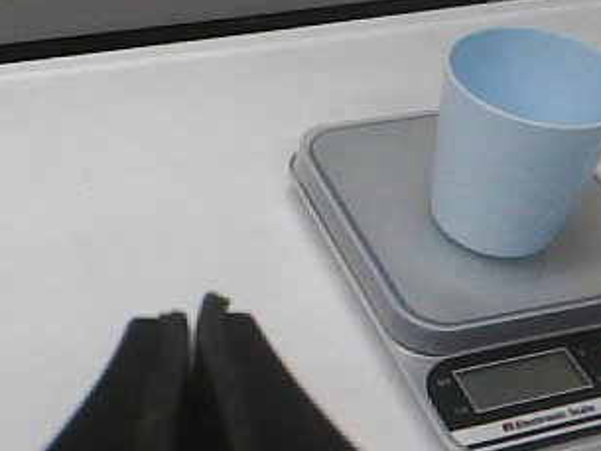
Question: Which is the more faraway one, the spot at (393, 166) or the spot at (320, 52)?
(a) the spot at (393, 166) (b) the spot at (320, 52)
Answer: (b)

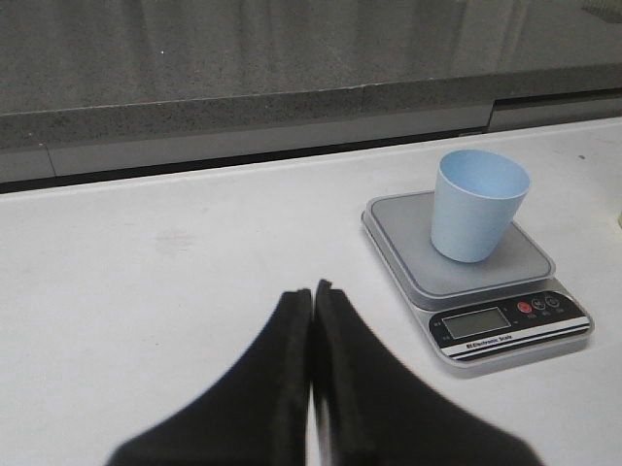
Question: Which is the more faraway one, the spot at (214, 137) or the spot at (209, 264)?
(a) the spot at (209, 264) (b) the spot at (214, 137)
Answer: (b)

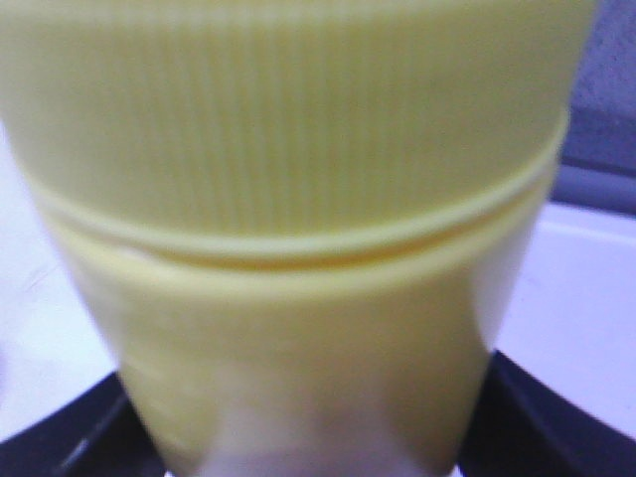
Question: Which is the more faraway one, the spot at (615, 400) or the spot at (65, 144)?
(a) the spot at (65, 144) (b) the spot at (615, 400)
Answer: (b)

